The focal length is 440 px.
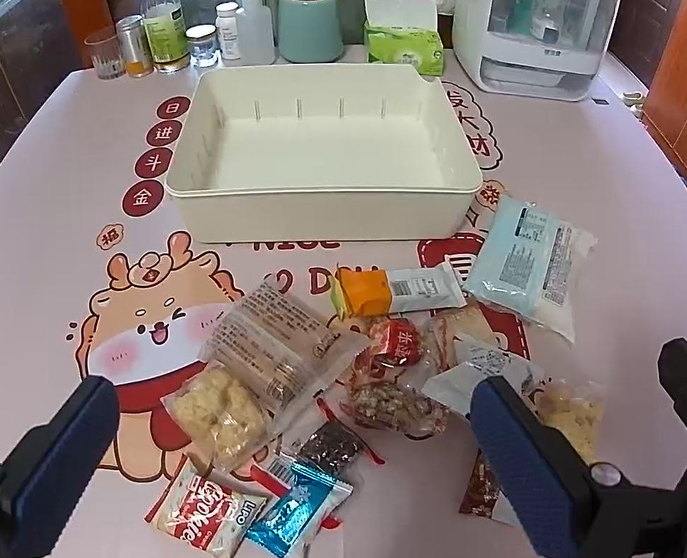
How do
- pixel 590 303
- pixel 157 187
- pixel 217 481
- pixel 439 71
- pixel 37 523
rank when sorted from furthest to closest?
1. pixel 439 71
2. pixel 157 187
3. pixel 590 303
4. pixel 217 481
5. pixel 37 523

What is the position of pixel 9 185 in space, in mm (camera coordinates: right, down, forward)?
(-506, -140, 512)

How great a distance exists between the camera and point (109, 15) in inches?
24.93

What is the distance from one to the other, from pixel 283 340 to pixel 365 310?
0.257ft

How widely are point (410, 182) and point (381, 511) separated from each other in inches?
14.68

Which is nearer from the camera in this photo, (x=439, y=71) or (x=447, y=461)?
(x=447, y=461)

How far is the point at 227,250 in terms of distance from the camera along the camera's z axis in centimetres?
45.7

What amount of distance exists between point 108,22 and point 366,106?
54.3 cm

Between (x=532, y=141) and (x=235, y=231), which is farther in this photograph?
(x=532, y=141)

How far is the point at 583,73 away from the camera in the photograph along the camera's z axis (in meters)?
0.601

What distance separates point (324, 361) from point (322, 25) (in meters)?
0.554

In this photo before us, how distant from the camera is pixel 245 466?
13.05 inches

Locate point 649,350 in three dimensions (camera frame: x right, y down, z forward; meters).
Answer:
(0.353, 0.084, 0.404)

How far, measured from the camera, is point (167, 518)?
0.949 ft

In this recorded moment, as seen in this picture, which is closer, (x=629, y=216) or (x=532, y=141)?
(x=629, y=216)

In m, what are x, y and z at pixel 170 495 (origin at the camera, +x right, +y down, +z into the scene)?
(-0.133, 0.176, 0.300)

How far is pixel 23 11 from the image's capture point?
0.605 m

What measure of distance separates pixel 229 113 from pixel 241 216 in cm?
23.7

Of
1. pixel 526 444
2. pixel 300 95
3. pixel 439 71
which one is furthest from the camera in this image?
pixel 439 71

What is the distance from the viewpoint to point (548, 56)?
0.577 metres

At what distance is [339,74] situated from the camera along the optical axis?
0.538m

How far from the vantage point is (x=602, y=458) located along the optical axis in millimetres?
340

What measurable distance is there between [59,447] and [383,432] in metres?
0.315
